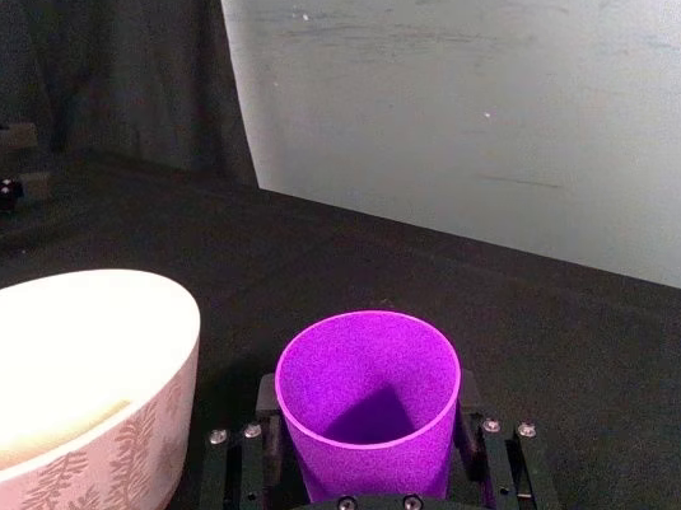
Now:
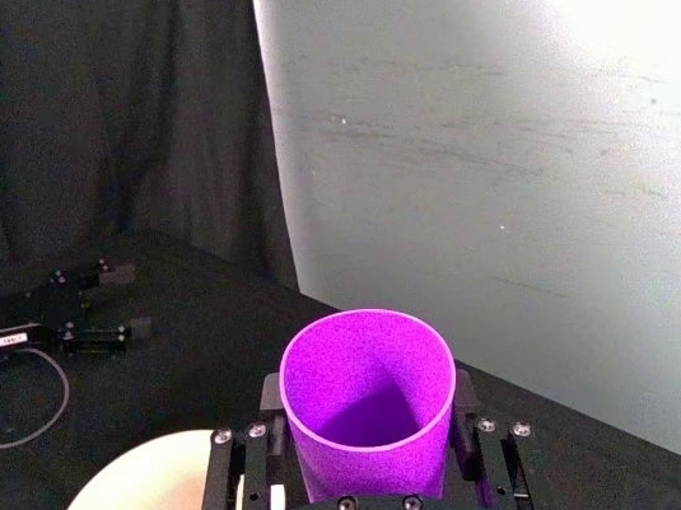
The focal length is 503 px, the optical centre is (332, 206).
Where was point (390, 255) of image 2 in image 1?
[364, 167]
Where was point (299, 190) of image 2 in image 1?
[261, 107]
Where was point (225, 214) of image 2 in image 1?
[180, 136]
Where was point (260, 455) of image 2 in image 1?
on the gripper
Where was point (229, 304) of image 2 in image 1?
[175, 202]
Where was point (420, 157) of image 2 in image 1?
[392, 45]
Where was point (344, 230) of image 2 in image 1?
[312, 147]
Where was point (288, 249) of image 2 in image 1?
[251, 170]
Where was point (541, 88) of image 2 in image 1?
out of view
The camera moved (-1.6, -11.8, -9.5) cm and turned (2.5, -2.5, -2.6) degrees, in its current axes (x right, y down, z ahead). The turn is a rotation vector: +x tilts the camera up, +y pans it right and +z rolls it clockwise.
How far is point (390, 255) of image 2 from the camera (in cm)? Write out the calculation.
Same point in image 1: (364, 167)
Lens distortion: small
With the camera's turn undone = (364, 167) rotated by (-2.5, 2.5, 2.6) degrees = (387, 191)
Disparity in y = 191 − 255 = -64 px
Pixels from centre = 191 − 206 = -15 px
Depth = (focal length × move down − pixels from centre × move ahead) ÷ disparity = (503 × (-11.8) − (-15) × (-9.5)) ÷ (-64) = (-5935.4 − 142.5) ÷ (-64) = -6077.9 ÷ (-64) = 95.0 cm
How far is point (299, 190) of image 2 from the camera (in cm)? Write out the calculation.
Same point in image 1: (261, 107)
Lens distortion: small
With the camera's turn undone = (261, 107) rotated by (-2.5, 2.5, 2.6) degrees = (288, 127)
Disparity in y = 127 − 190 = -63 px
Pixels from centre = 127 − 206 = -79 px
Depth = (focal length × move down − pixels from centre × move ahead) ÷ disparity = (503 × (-11.8) − (-79) × (-9.5)) ÷ (-63) = (-5935.4 − 750.5) ÷ (-63) = -6685.9 ÷ (-63) = 106.1 cm
